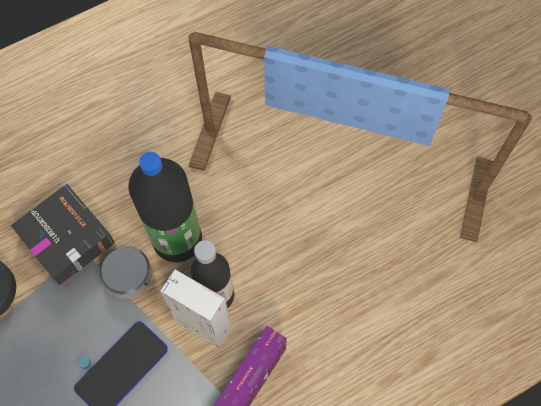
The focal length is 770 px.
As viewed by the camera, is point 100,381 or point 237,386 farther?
point 100,381

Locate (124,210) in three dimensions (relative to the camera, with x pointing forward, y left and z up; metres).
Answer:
(1.377, 0.261, -0.013)

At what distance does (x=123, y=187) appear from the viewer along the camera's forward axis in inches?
54.90

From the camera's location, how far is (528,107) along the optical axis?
4.755 ft

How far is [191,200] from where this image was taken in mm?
1191

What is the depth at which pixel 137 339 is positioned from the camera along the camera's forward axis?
1.275 metres

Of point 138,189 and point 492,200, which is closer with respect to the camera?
point 138,189

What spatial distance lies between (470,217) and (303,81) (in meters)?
0.413

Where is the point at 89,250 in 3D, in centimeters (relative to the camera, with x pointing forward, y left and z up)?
(129.9, 30.6, -8.1)

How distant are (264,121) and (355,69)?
353mm

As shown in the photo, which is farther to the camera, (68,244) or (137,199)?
(68,244)

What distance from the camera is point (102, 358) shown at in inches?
49.74

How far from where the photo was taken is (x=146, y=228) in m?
1.223

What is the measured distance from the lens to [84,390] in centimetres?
124.4

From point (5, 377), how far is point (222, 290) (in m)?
0.393

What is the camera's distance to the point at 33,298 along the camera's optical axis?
1313mm

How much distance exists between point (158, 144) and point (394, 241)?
46.7 cm
